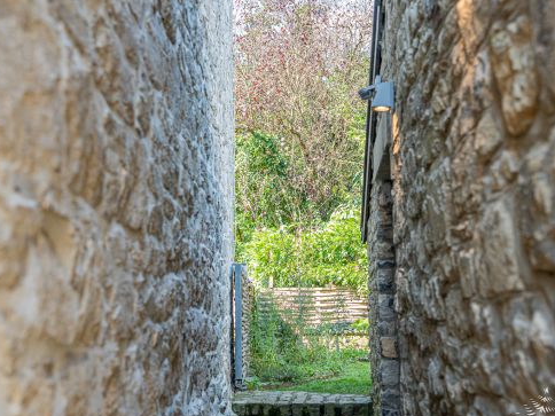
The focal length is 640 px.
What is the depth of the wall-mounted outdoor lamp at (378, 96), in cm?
401.2
